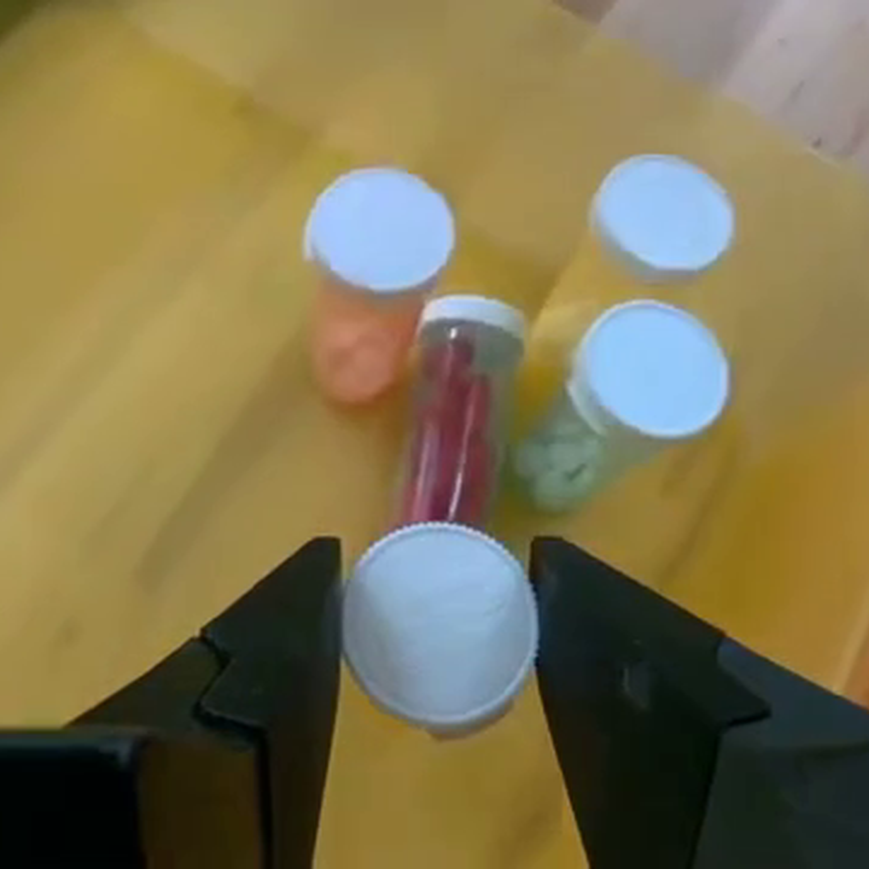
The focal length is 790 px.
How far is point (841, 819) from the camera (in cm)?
4.5
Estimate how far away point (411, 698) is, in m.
0.089
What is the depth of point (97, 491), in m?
0.186
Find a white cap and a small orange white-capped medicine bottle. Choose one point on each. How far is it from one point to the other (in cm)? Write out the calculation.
White cap: at (442, 626), depth ≈ 9.2 cm
Small orange white-capped medicine bottle: at (382, 220), depth ≈ 14.0 cm
Gap across the image ≈ 6.2 cm
Depth gap = 14.0 − 9.2 = 4.8 cm
Total distance = √(gap across the image² + depth gap²) = √(6.2² + 4.8²) = 7.8 cm
